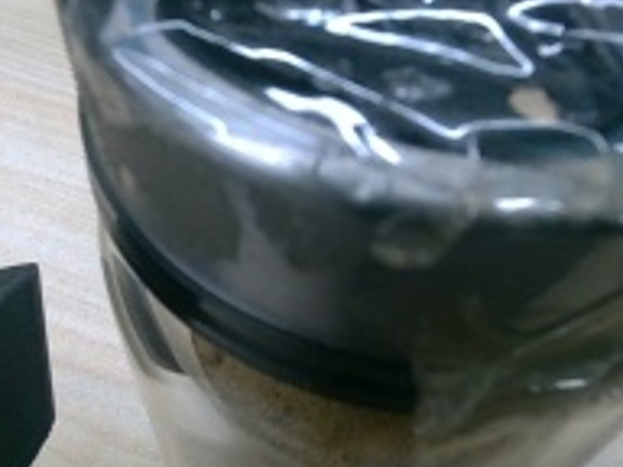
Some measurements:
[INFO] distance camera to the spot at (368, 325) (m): 0.050
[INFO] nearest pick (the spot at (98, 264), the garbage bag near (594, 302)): Garbage bag not found.
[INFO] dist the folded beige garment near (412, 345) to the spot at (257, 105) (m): Folded beige garment not found.
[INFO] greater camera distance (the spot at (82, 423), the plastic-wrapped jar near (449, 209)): spot at (82, 423)
